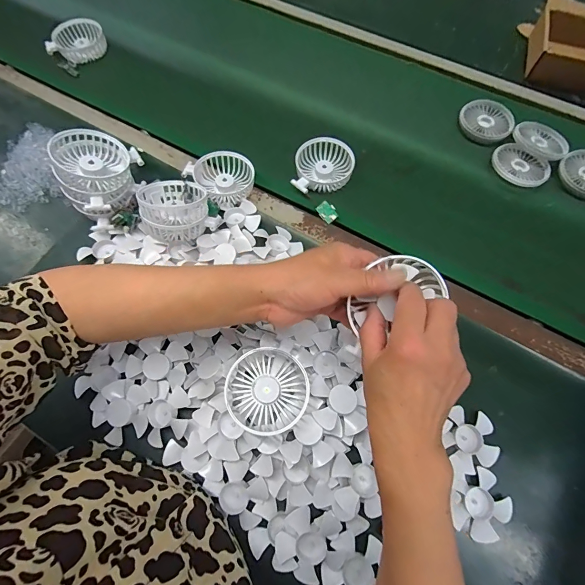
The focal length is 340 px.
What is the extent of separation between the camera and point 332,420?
36.9cm

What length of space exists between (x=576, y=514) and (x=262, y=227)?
51.0 cm

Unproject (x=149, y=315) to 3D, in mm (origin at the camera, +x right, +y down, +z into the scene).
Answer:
(-130, 21, 310)

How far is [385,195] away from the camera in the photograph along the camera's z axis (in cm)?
53.2

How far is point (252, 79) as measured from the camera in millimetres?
635

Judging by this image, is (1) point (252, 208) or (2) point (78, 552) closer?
(2) point (78, 552)

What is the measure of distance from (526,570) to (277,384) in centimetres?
32.7

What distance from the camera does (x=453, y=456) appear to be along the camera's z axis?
394 millimetres

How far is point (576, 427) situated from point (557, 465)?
0.051 m

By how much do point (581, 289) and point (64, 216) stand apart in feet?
2.495

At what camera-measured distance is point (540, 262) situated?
0.496 metres

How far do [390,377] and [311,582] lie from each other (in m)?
0.263

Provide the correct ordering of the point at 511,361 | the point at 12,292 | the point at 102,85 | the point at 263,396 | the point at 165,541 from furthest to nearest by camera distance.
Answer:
1. the point at 102,85
2. the point at 511,361
3. the point at 263,396
4. the point at 12,292
5. the point at 165,541

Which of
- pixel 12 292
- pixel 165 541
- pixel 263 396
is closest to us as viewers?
pixel 165 541

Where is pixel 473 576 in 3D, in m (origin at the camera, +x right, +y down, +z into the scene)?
(0.190, 0.299, 0.358)

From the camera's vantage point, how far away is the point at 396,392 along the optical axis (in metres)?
0.247

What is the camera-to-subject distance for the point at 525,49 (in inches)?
26.04

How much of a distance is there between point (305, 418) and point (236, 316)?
15.6cm

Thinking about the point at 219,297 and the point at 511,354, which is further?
the point at 511,354

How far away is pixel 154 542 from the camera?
10.27 inches

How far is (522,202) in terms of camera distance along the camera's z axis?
0.529m

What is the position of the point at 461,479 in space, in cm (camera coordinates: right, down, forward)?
(19.1, 21.2, 38.4)
